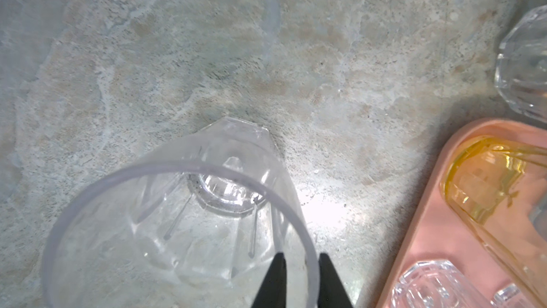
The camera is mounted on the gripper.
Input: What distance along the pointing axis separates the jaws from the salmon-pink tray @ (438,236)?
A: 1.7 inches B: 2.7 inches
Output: B
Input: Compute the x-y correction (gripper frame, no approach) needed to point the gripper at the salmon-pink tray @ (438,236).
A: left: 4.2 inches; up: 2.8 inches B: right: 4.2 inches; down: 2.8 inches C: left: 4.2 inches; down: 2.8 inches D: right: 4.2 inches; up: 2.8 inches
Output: B
